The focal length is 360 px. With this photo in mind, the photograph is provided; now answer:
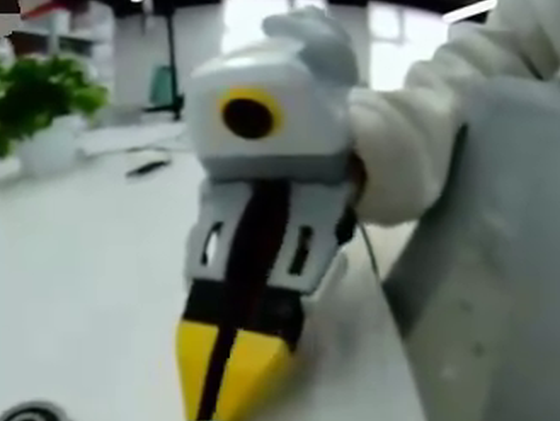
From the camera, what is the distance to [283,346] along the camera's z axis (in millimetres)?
138

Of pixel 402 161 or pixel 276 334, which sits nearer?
pixel 276 334

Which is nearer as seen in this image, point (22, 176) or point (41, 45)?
point (22, 176)

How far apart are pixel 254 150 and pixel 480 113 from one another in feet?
0.68

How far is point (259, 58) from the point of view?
14.6 cm

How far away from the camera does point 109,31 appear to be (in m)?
3.99

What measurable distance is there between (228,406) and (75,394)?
0.283ft

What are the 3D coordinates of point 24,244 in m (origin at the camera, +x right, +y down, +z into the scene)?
(-0.273, 0.026, 0.321)

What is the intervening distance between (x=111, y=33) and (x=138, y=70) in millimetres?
732

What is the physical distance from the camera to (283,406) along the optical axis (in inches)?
6.13

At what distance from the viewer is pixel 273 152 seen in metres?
0.17

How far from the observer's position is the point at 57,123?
26.34 inches

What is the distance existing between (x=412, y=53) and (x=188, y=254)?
5.54 m

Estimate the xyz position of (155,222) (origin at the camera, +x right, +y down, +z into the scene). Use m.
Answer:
(-0.137, 0.011, 0.387)

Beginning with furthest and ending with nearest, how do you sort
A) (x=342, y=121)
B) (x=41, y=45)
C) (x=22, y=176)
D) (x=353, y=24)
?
(x=353, y=24) → (x=41, y=45) → (x=22, y=176) → (x=342, y=121)

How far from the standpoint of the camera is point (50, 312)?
210mm

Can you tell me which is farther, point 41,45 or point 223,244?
point 41,45

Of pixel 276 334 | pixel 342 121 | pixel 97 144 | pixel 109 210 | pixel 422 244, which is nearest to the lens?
pixel 276 334

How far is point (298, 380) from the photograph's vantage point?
0.17 metres

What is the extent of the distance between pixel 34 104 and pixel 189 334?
27.45 inches

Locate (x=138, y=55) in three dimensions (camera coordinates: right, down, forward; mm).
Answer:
(-1858, -2318, 4606)

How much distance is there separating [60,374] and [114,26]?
565.8 centimetres

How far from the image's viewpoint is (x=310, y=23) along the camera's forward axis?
0.506ft
